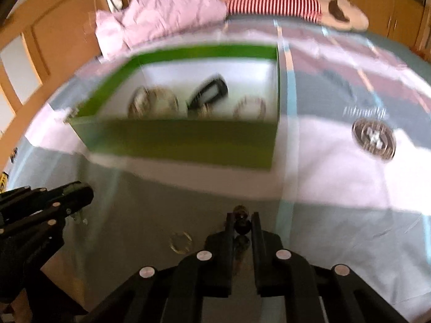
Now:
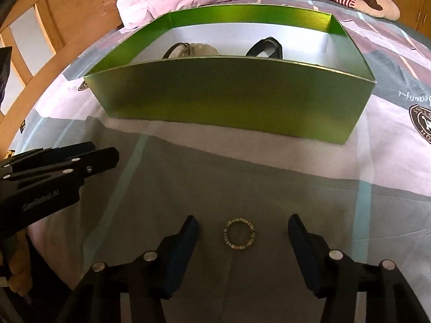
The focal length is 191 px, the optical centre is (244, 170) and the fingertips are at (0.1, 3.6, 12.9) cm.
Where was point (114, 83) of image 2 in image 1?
[92, 130]
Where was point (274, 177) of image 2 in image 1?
[207, 201]
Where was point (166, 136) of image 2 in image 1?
[134, 170]
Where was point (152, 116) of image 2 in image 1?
[123, 152]
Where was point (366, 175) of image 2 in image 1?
[288, 195]
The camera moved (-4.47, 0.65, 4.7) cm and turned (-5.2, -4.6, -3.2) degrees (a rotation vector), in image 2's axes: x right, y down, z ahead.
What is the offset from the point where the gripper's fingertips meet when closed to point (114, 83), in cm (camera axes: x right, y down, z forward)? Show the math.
In image 1: (92, 130)
Lens distortion: too large to triangulate
Depth by eye ≈ 13.8 cm
Right of the camera ≈ -12.6 cm
Down from the camera ≈ -8.4 cm
Offset = (right, down, depth) - fingertips = (-12.6, -8.4, 13.8) - (0.1, 3.6, 12.9) = (-12.7, -12.0, 0.9) cm
Between the fingers? no
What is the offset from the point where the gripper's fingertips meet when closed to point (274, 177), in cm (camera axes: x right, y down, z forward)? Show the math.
In image 1: (207, 201)
Lens distortion: small
Corrected for the turn = (207, 201) rotated by (5.2, 4.6, 3.2) degrees = (222, 182)
Disparity in x = 222 - 274 = -52 px
Pixels from centre = 222 - 244 = -22 px
Depth = (focal length * move right - pixels from centre * move ahead) / disparity = (191 * (-4.47) - (-22) * 4.7) / (-52) = (-853.77 - (-103.4)) / (-52) = -750.37 / (-52) = 14.4 cm
Right of the camera = (x - centre x) * depth / focal length = (274 - 244) * 14.4 / 191 = 2.3 cm
Down from the camera = (y - centre y) * depth / focal length = (177 - 170) * 14.4 / 191 = 0.5 cm
Offset = (right, down, depth) - fingertips = (2.3, 0.5, 14.4) - (0.1, 3.6, 12.9) = (2.2, -3.1, 1.5) cm
Between the fingers? no
